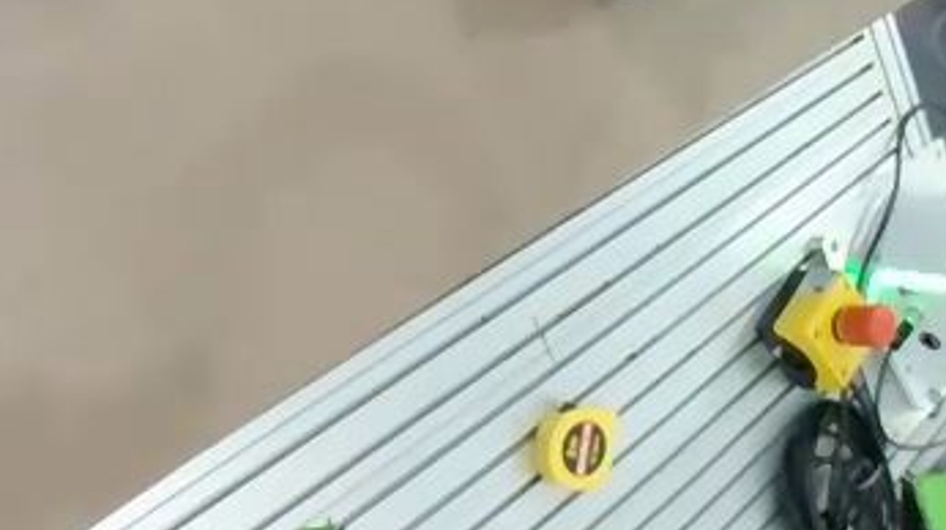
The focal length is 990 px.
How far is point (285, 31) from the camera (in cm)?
42.8
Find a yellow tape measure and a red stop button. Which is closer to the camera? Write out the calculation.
Yellow tape measure: pixel (572, 446), depth: about 68.8 cm
Red stop button: pixel (848, 326), depth: about 79.8 cm
Depths: 68.8 < 79.8
Closer to the camera: yellow tape measure
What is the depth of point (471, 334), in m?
0.66
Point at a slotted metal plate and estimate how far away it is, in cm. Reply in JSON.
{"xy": [641, 370], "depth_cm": 75.4}
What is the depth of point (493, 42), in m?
0.50
